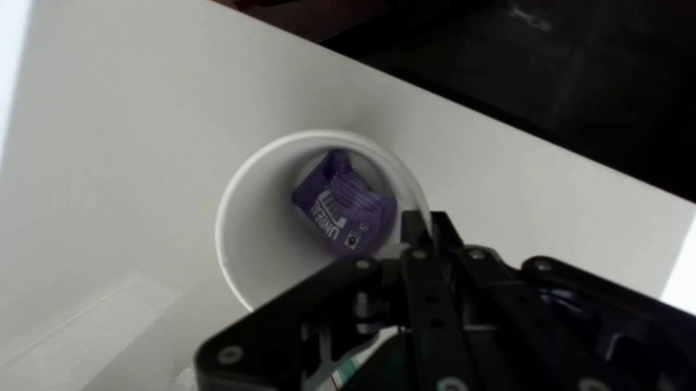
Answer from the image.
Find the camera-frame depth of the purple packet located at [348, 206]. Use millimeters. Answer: roughly 231 millimeters
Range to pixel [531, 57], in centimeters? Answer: roughly 111.2 centimeters
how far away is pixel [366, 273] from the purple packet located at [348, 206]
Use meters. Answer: roughly 0.117 meters
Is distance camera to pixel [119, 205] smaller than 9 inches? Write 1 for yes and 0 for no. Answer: 0
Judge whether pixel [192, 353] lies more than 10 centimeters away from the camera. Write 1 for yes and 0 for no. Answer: 1
